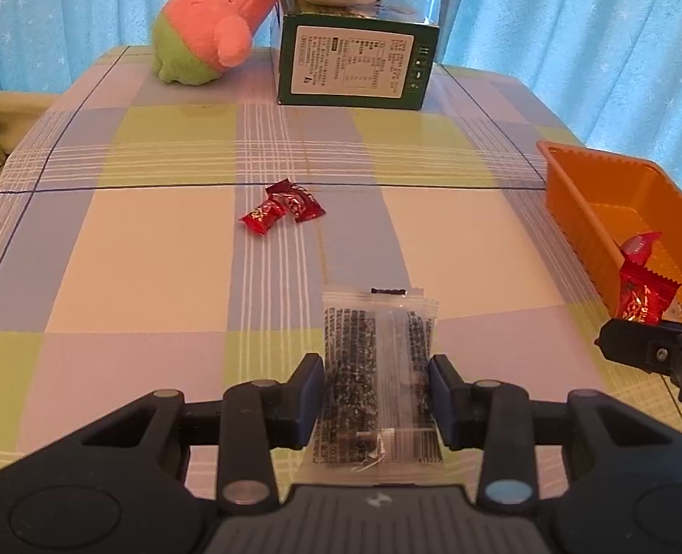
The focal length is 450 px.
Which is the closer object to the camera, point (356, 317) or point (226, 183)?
point (356, 317)

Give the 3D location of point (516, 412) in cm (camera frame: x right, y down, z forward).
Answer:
(3.7, 2.9, 8.7)

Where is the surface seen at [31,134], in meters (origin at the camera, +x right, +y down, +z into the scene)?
(-0.400, -0.174, 0.452)

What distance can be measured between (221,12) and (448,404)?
23.32 inches

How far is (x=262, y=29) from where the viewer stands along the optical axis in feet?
2.386

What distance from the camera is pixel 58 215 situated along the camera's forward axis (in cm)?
37.0

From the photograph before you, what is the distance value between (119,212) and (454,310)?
315 mm

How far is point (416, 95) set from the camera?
57.9 centimetres

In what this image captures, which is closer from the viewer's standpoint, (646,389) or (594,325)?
(646,389)

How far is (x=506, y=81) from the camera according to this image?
0.761 m

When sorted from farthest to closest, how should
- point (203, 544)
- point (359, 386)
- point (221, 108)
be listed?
1. point (221, 108)
2. point (359, 386)
3. point (203, 544)

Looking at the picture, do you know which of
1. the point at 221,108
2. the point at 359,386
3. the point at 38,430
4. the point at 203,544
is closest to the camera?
the point at 203,544

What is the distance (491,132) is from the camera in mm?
586

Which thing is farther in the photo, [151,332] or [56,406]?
[151,332]

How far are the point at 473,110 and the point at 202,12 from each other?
0.425 m

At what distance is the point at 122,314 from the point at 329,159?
27.4cm

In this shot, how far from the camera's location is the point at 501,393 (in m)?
0.099

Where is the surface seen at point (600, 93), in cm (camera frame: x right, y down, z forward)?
(55.4, -39.3, 79.3)

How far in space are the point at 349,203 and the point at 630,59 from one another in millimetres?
798

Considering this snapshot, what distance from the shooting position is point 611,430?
0.253ft

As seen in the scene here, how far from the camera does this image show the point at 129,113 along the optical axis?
0.502 meters

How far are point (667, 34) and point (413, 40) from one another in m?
0.676

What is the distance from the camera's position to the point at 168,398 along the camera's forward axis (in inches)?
3.67
